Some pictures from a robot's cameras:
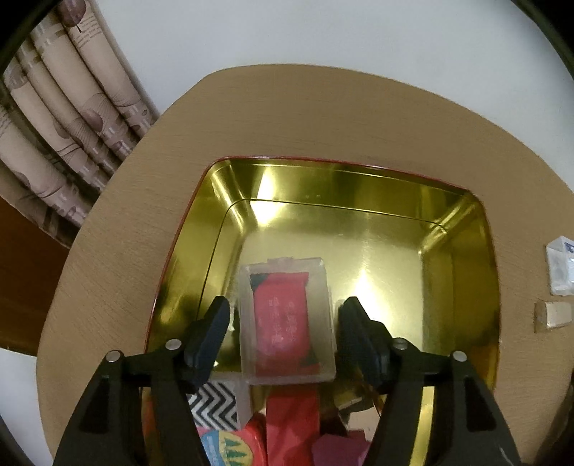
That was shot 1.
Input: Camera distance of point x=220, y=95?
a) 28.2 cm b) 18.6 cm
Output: a) 28.2 cm
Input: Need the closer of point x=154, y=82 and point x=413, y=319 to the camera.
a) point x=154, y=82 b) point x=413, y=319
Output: b) point x=413, y=319
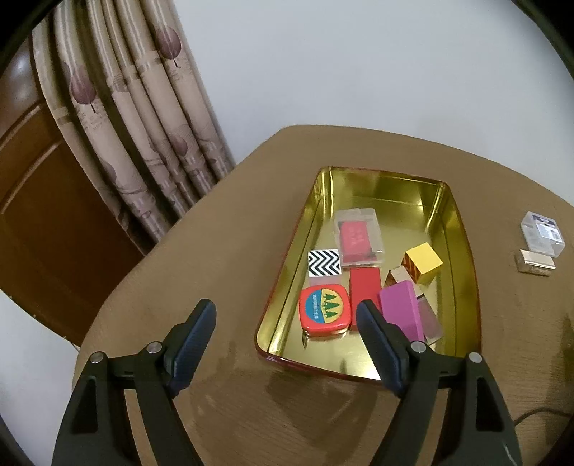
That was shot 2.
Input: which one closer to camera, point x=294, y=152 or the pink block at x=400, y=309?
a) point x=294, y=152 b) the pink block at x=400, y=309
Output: b) the pink block at x=400, y=309
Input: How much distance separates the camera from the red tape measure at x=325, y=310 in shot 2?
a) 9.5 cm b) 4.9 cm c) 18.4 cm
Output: c) 18.4 cm
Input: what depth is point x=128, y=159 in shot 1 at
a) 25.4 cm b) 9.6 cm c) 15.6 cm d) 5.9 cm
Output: a) 25.4 cm
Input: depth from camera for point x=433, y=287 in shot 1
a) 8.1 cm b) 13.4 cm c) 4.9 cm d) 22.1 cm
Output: b) 13.4 cm
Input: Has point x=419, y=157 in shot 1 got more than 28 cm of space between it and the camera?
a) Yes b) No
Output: b) No
